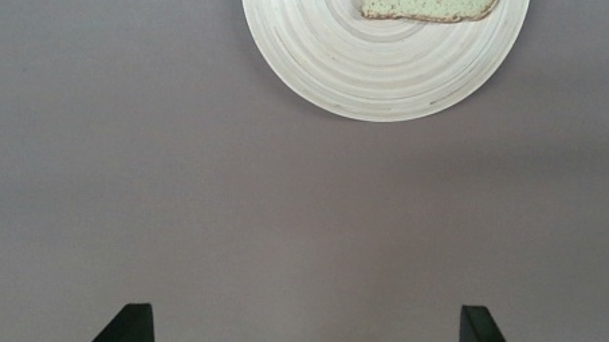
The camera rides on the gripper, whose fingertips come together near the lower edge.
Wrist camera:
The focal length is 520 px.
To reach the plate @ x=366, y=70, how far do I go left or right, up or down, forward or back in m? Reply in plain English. The plate @ x=366, y=70 is 0.040 metres to the right, 0.103 metres up and 0.428 metres forward.
